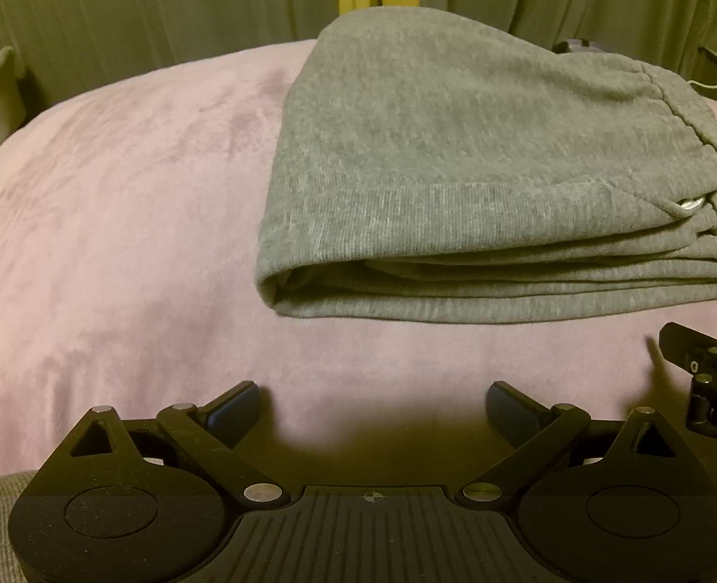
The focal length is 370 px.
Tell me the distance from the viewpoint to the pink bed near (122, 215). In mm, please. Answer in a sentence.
The pink bed near (122, 215) appears at a camera distance of 227 millimeters.
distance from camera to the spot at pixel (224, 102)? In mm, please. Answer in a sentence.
The distance from the camera to the spot at pixel (224, 102) is 297 millimeters.
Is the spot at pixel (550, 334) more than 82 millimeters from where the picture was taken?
yes
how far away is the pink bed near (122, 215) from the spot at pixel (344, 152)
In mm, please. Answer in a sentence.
As the crow flies, the spot at pixel (344, 152) to the pink bed near (122, 215) is 174 millimeters.
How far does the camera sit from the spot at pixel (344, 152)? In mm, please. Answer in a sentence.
Relative to the camera, the spot at pixel (344, 152) sits at a depth of 169 millimeters.
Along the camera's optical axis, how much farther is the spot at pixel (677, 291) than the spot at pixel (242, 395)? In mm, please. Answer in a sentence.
Along the optical axis, the spot at pixel (677, 291) lies beyond the spot at pixel (242, 395) by 32 millimeters.
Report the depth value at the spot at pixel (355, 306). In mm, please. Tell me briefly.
The depth of the spot at pixel (355, 306) is 179 millimeters.
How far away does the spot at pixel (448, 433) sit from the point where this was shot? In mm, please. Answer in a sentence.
Relative to the camera, the spot at pixel (448, 433) sits at a depth of 149 millimeters.
